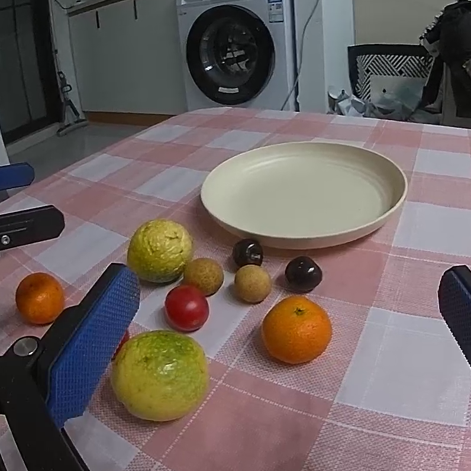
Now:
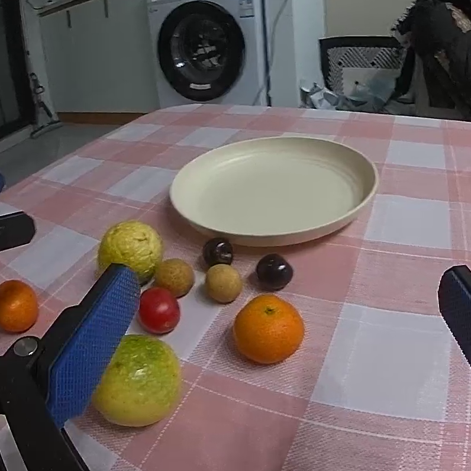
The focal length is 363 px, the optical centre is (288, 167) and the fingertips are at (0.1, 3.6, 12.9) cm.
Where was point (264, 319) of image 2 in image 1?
[293, 320]
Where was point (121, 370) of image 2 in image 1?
[149, 365]
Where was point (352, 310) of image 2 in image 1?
[379, 315]
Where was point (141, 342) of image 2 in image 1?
[170, 338]
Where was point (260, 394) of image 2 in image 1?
[285, 393]
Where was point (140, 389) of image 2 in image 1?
[168, 383]
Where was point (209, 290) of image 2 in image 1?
[238, 290]
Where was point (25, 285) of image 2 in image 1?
[51, 278]
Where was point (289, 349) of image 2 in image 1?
[316, 350]
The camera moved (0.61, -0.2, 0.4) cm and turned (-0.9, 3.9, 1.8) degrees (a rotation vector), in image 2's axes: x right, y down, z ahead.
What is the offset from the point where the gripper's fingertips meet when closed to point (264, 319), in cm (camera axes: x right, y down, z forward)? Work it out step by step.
Same point in image 1: (293, 320)
Lens distortion: too large to triangulate
Depth ≈ 19.7 cm
Right of the camera ≈ -1.4 cm
Down from the camera ≈ 8.8 cm
Offset = (right, down, depth) − fingertips = (-1.4, 8.8, 19.7) − (0.1, 3.6, 12.9) = (-1.5, 5.2, 6.8) cm
Between the fingers? no
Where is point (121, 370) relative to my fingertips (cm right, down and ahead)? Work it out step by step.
Same point in image 1: (149, 365)
Lens distortion: too large to triangulate
Depth ≈ 14.4 cm
Right of the camera ≈ -8.2 cm
Down from the camera ≈ 10.0 cm
Offset = (right, down, depth) − fingertips = (-8.2, 10.0, 14.4) − (0.1, 3.6, 12.9) = (-8.3, 6.4, 1.5) cm
Between the fingers? no
